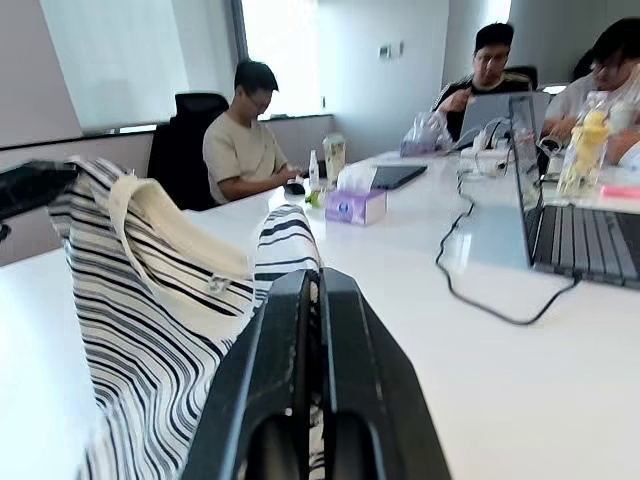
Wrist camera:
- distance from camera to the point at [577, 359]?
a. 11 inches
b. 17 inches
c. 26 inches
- a
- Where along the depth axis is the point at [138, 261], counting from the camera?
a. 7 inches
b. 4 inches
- a
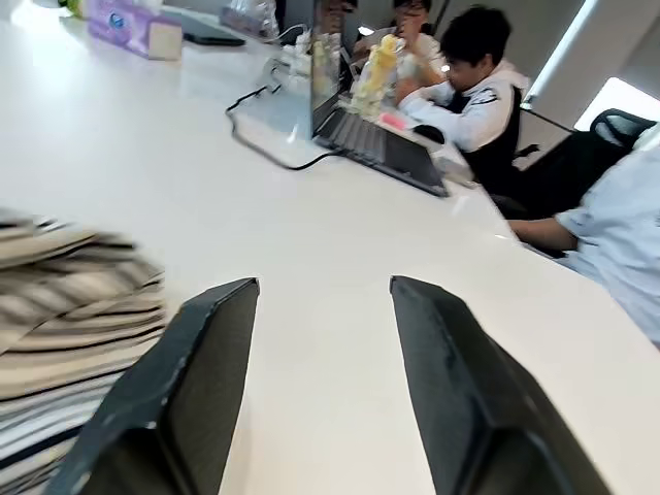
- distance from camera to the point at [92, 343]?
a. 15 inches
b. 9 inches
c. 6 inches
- c
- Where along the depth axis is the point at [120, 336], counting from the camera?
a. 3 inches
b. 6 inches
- b
